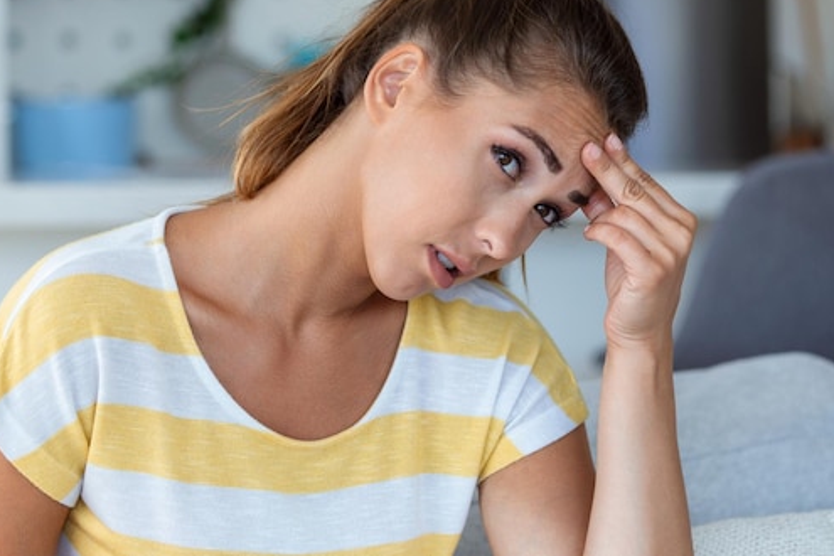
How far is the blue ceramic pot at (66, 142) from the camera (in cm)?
341.4
